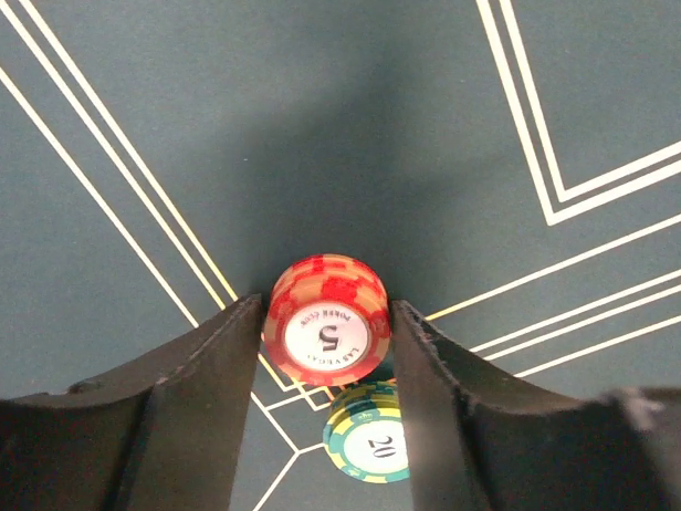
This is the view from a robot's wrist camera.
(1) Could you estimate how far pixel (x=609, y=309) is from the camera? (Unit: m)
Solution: 0.151
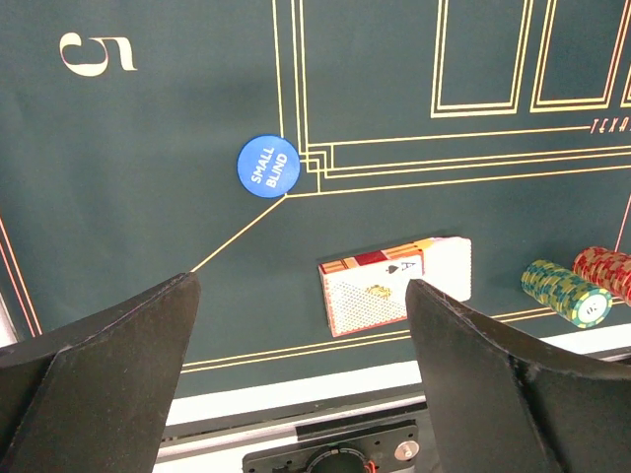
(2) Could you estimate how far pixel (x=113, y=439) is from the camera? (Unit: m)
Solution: 0.090
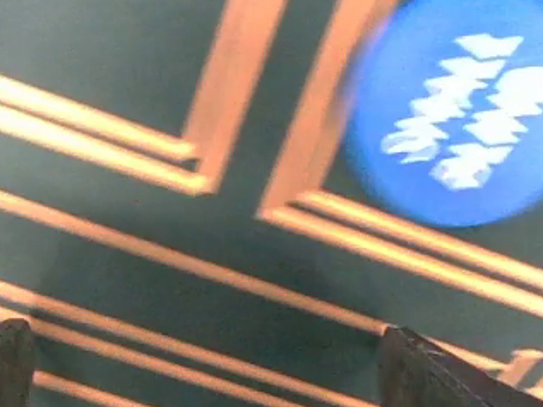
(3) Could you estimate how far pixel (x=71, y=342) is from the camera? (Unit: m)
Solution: 0.153
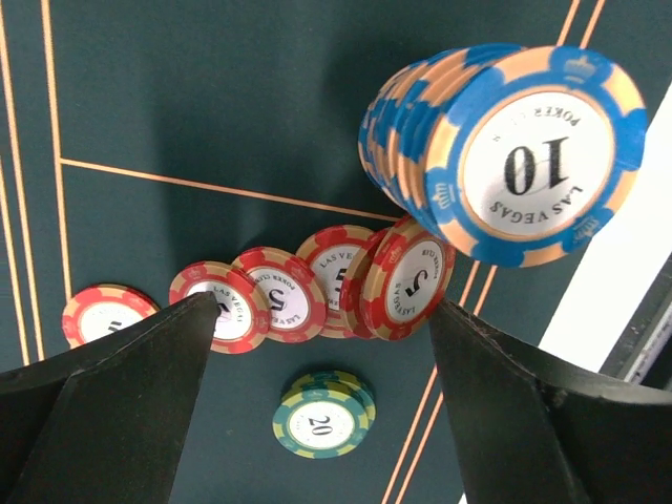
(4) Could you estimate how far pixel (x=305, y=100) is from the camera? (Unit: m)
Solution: 0.129
